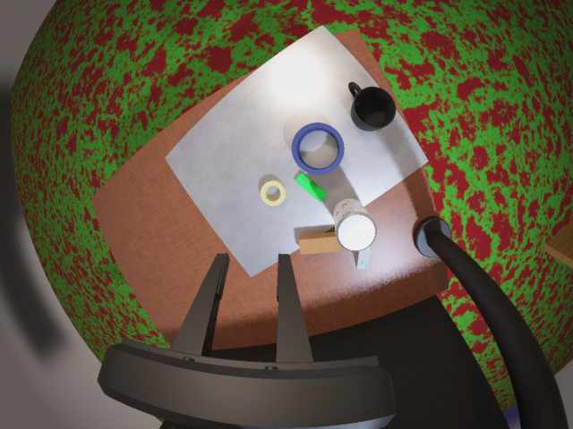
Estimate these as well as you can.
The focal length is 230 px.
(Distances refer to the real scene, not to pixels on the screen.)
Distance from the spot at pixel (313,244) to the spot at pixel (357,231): 5.2 inches
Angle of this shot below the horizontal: 73°
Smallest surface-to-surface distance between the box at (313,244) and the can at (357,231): 0.3 inches
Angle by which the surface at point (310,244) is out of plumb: 90°
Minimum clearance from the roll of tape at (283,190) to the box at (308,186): 1.0 inches
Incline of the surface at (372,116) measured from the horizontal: 0°
